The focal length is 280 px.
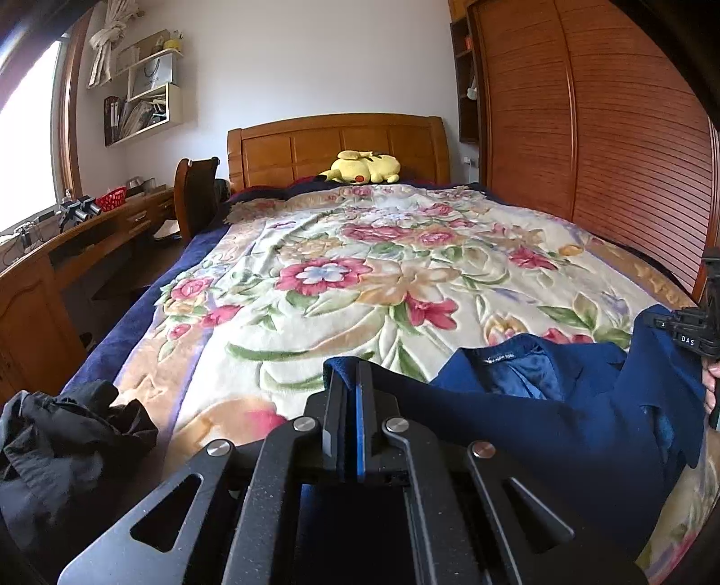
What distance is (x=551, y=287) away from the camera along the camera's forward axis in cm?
47.5

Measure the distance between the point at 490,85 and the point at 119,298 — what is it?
82.15 inches

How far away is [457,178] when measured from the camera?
1713 mm

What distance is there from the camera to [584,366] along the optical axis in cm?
27.1

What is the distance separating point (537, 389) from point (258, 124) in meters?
1.879

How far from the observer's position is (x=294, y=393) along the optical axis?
0.994 feet

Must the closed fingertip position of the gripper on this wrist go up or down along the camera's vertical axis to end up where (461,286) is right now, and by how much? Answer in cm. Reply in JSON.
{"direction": "up", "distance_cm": 6.6}

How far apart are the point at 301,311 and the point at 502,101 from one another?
1536 millimetres

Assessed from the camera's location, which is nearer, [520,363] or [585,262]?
[520,363]

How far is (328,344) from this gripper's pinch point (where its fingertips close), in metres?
0.253

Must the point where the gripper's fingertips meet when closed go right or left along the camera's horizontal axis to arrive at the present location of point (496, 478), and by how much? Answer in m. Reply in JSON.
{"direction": "right", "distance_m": 0.038}

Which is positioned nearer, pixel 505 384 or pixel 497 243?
pixel 505 384

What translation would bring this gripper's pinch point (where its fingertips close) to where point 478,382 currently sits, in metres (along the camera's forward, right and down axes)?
(0.140, 0.137, 0.051)

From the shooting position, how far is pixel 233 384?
12.45 inches

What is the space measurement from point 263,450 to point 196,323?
0.459 meters

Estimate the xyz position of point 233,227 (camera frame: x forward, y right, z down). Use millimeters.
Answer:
(1039, -483, -313)

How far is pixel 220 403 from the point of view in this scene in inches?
11.35

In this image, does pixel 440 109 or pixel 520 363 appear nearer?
pixel 520 363

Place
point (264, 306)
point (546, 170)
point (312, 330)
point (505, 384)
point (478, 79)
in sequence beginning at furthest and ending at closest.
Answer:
point (478, 79) > point (546, 170) > point (264, 306) > point (312, 330) > point (505, 384)

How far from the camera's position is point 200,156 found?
1.443 m

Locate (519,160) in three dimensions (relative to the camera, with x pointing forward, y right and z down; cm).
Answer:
(109.1, 85.0, -72.5)

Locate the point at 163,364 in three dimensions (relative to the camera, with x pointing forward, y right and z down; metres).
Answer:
(0.348, -0.288, 0.093)

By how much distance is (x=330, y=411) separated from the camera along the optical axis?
0.087 m

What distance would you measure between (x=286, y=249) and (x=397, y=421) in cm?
71.2

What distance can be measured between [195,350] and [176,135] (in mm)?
1776

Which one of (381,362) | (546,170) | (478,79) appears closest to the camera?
(381,362)

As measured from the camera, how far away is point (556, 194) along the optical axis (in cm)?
90.5
